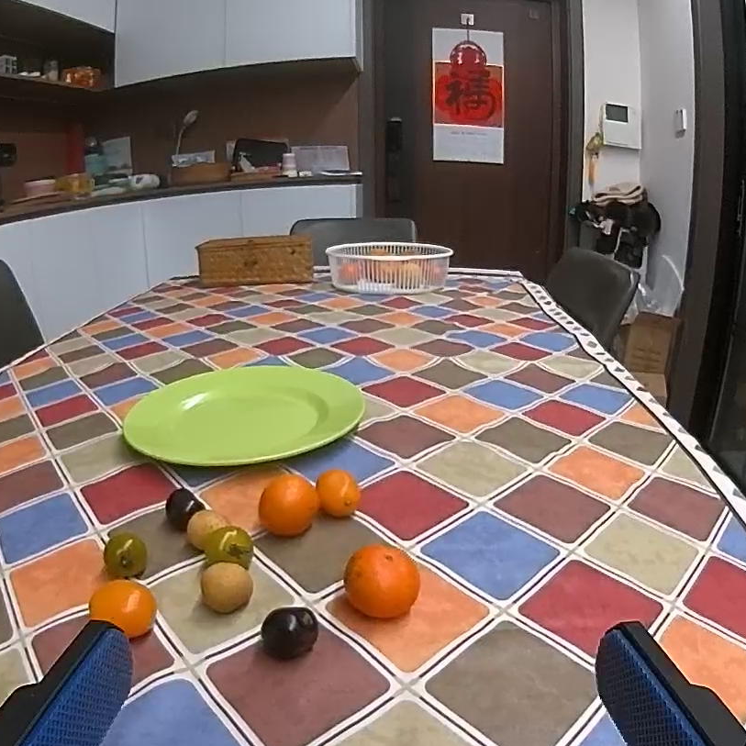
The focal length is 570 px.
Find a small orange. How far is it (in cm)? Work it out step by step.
Position in the image: (384, 584)
Endpoints: (344, 582), (420, 582)
Apparent span = 420 - 344 = 76 px
Real span ≈ 3.9 cm
Distance from the camera = focal length · real span / apparent span = 570 · 3.9 / 76 = 29.2 cm
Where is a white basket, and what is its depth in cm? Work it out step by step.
Position in the image: (379, 269)
Endpoints: (330, 269), (448, 266)
Apparent span = √((448 - 330)² + (269 - 266)²) = 118 px
Real span ≈ 23.5 cm
Distance from the camera = focal length · real span / apparent span = 570 · 23.5 / 118 = 113.5 cm
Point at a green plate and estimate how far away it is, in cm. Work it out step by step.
Position in the image: (241, 414)
Endpoints: (123, 432), (362, 398)
Apparent span = √((362 - 123)² + (432 - 398)²) = 241 px
Real span ≈ 21.7 cm
Distance from the camera = focal length · real span / apparent span = 570 · 21.7 / 241 = 51.3 cm
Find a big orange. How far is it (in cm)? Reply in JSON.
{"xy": [124, 604], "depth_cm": 26.3}
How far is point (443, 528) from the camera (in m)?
0.365
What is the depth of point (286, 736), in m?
0.223
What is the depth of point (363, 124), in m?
2.119
